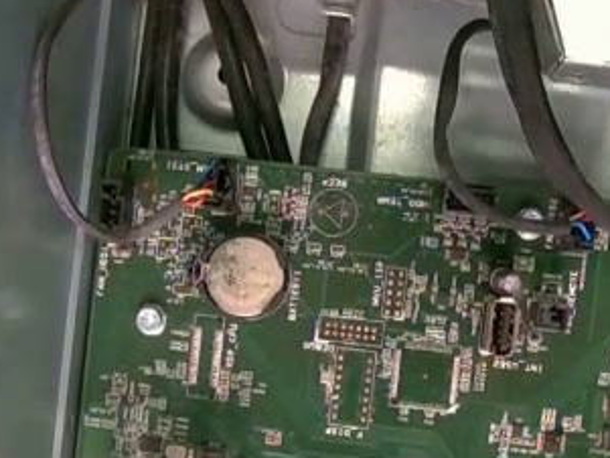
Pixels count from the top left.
- depth at the coin battery at (244, 280): 8.0 inches
- pixel (59, 211) or pixel (305, 27) farther away: Pixel (305, 27)
- pixel (463, 414) camera distance: 7.9 inches
- pixel (442, 181) depth (from camera): 8.1 inches
- 3D distance between the coin battery at (244, 280) and pixel (422, 418): 2.3 inches
- 3D distance between pixel (463, 414) and pixel (442, 181): 2.4 inches
- pixel (422, 418) distance to camera: 8.0 inches
